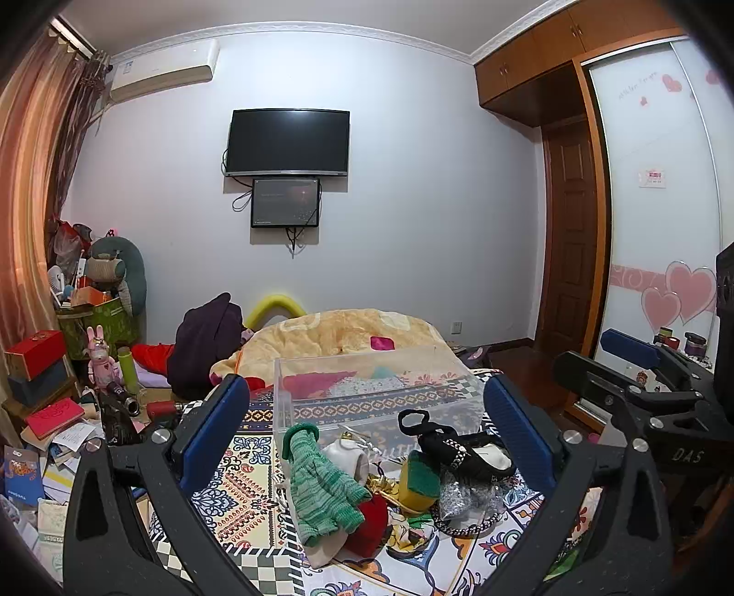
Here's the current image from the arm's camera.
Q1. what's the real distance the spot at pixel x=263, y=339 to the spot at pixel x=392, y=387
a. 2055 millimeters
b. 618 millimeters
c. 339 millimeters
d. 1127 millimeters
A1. b

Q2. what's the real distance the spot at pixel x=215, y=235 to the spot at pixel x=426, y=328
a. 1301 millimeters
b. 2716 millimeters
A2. a

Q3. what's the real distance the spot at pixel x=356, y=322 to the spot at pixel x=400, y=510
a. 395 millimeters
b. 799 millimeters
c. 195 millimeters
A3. b

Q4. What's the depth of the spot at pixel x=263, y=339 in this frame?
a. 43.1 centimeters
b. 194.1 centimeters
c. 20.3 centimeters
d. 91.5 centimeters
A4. d

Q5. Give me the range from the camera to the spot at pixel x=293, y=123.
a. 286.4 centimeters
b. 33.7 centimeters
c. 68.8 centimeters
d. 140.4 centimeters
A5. d

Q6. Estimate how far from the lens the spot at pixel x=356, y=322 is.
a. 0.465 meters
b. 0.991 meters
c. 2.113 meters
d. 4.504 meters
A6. b

